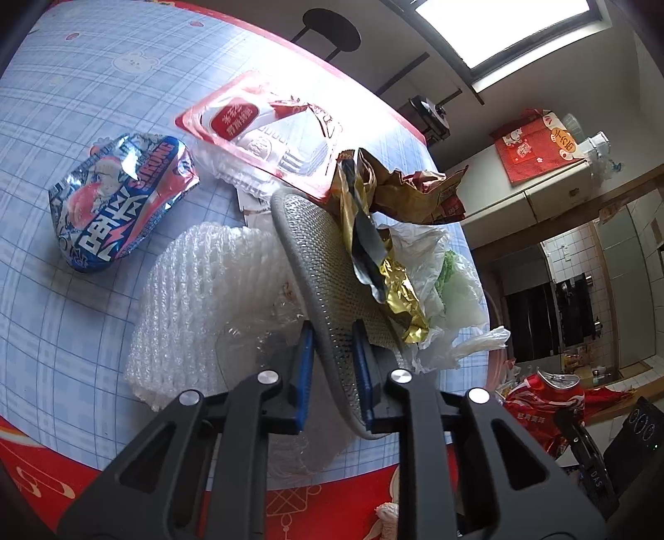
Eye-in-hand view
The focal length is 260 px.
[INFO] farther one between the surface at 534,278 and the surface at 340,329: surface at 534,278
[INFO] farther target (the surface at 347,400, the surface at 212,173): surface at 212,173
[INFO] less depth (the surface at 239,60 vs the surface at 391,276): surface at 391,276
